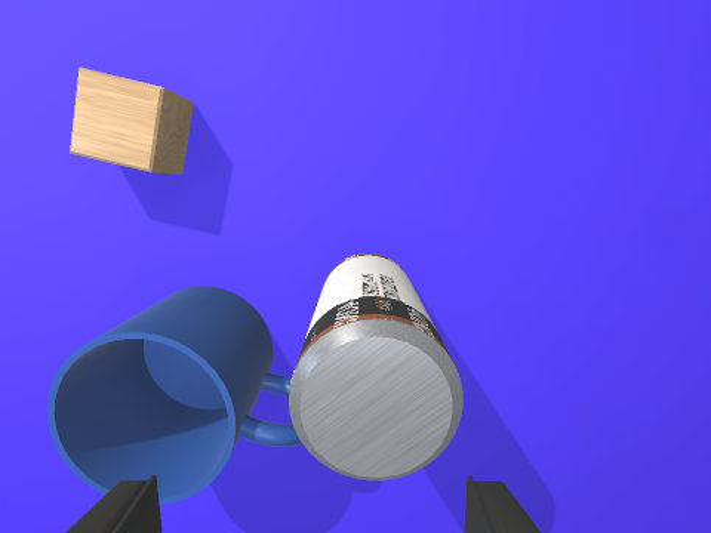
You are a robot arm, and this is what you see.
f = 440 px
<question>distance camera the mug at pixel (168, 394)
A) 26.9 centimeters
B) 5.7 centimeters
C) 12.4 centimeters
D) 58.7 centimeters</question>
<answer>A)</answer>
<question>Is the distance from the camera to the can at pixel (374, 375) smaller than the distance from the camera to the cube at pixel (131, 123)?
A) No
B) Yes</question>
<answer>B)</answer>
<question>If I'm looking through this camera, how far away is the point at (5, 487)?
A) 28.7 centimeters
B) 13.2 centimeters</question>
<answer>A)</answer>
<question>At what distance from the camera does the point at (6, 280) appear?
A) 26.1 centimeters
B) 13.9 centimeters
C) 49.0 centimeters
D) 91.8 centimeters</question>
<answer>A)</answer>
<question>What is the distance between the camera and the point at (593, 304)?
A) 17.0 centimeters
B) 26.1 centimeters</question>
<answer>B)</answer>
